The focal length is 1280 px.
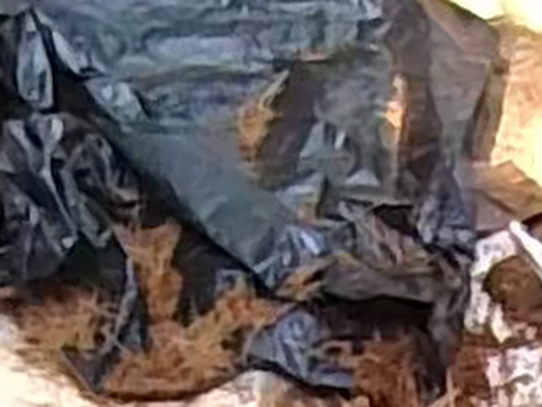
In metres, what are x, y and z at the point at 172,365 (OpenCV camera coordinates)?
(-0.051, 0.083, 0.651)

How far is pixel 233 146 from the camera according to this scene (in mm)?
777

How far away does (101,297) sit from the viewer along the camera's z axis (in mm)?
680

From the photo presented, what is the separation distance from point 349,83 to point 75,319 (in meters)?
0.23

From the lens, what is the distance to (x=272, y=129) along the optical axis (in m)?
0.78

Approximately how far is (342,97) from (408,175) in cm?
7.9

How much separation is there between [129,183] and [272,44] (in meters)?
0.16

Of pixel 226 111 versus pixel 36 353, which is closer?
pixel 36 353

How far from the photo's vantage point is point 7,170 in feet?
2.10

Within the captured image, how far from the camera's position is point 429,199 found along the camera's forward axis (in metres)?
0.70

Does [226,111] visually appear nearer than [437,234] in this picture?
No

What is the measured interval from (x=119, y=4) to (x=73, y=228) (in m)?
0.24

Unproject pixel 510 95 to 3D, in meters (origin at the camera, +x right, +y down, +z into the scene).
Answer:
(0.155, -0.070, 0.843)

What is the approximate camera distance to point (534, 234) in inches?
29.35

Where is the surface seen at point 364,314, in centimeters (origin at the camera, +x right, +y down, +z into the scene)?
(4.8, 5.8, 66.4)

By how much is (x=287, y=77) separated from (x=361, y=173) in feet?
0.35

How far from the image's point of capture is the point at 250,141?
2.535 feet

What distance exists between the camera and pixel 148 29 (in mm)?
835

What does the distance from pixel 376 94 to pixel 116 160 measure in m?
0.17

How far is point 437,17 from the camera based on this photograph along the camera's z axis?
0.80 meters
